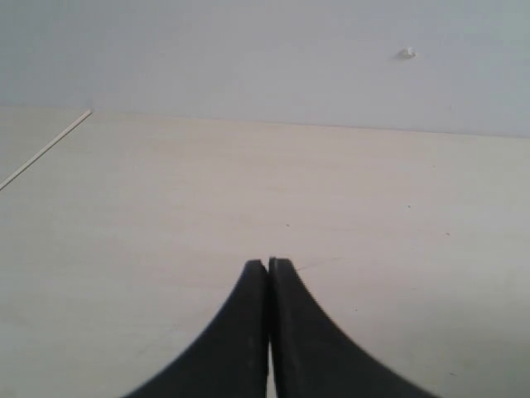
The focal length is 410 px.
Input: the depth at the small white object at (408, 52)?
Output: 607 mm
